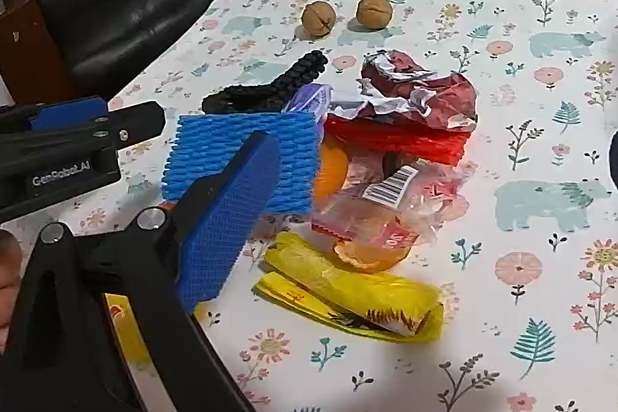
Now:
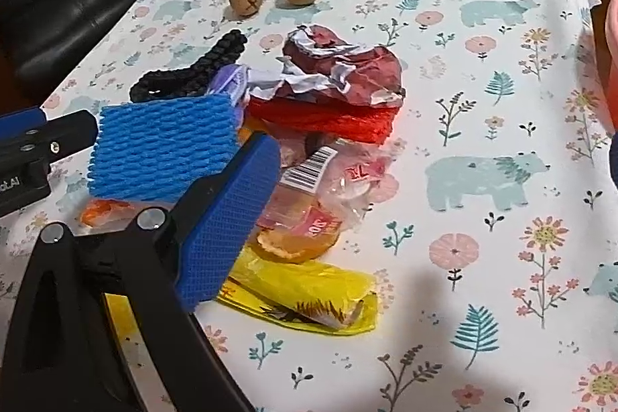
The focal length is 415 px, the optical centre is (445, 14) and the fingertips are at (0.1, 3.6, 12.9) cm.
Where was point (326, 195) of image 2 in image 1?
[406, 211]
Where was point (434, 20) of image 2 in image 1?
[504, 49]
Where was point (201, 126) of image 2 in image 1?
[284, 140]
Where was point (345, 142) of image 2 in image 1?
[424, 162]
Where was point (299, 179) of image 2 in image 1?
[381, 195]
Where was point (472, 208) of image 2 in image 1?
[537, 228]
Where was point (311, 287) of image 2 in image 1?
[383, 296]
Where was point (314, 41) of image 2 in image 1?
[394, 66]
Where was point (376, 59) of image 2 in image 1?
[453, 85]
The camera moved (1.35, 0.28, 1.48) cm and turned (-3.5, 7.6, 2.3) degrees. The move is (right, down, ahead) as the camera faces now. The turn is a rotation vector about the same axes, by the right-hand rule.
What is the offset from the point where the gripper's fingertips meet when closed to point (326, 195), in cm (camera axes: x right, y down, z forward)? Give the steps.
In image 1: (406, 211)
Lens distortion: too large to triangulate
Estimated depth ~ 16.0 cm
Right of the camera ~ -5.1 cm
Down from the camera ~ 7.8 cm
From the fingertips = (right, down, depth) - fingertips = (-5.1, 7.8, 16.0) - (0.1, 3.6, 12.9) = (-5.2, 4.2, 3.1) cm
Between the fingers? no
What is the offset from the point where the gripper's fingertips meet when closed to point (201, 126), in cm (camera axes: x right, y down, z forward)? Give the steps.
In image 1: (284, 140)
Lens distortion: too large to triangulate
Estimated depth ~ 17.3 cm
Right of the camera ~ -12.0 cm
Down from the camera ~ 5.5 cm
From the fingertips = (right, down, depth) - fingertips = (-12.0, 5.5, 17.3) - (0.1, 3.6, 12.9) = (-12.1, 1.9, 4.4) cm
Between the fingers? no
